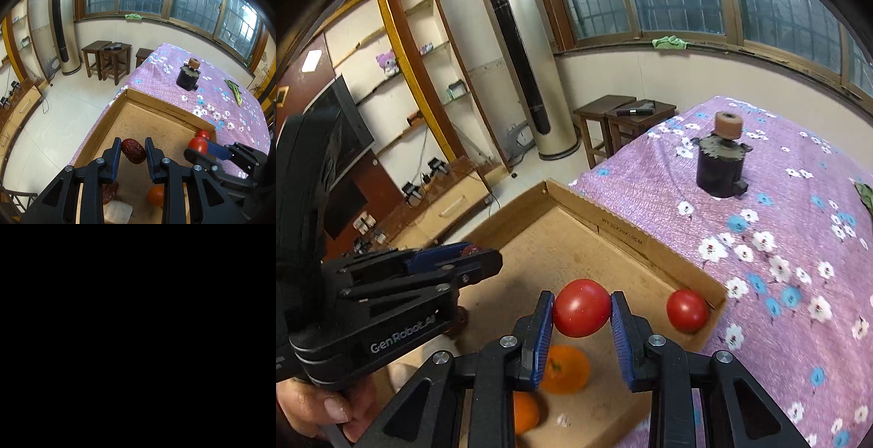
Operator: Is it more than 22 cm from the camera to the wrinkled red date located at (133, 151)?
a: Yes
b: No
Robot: b
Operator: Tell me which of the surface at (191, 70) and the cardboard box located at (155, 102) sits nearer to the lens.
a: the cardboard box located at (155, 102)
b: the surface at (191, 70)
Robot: a
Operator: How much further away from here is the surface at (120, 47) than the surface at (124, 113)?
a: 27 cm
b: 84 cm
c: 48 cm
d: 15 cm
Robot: b
